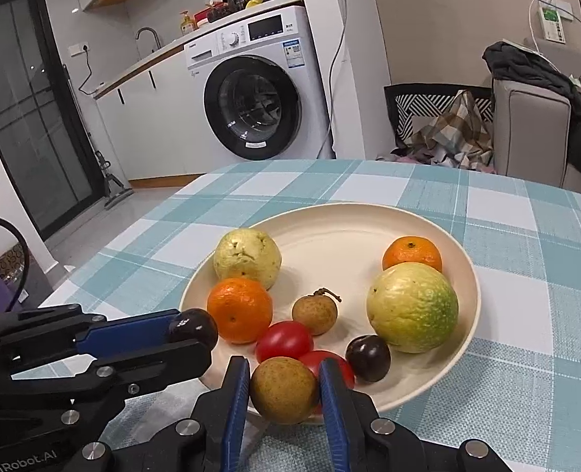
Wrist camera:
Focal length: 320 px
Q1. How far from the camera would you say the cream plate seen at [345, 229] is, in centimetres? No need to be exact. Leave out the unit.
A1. 27

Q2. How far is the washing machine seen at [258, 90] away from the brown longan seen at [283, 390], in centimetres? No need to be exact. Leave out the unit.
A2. 157

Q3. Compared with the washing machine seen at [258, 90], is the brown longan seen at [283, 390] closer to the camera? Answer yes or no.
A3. Yes.

